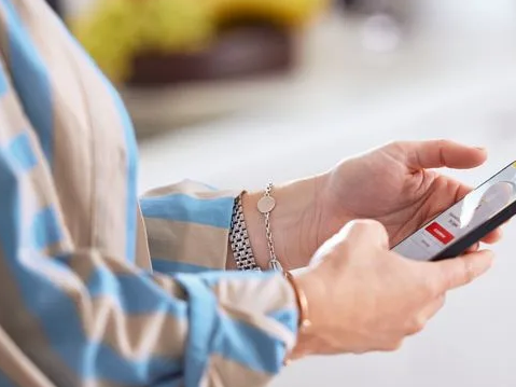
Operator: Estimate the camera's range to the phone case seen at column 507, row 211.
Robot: Approx. 1.31 m
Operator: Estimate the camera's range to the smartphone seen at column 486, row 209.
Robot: Approx. 1.33 m
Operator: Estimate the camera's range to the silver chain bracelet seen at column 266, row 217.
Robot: Approx. 1.44 m
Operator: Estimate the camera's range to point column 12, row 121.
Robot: Approx. 1.21 m
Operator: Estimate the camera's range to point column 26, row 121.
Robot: Approx. 1.22 m
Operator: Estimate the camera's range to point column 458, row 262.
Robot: Approx. 1.29 m
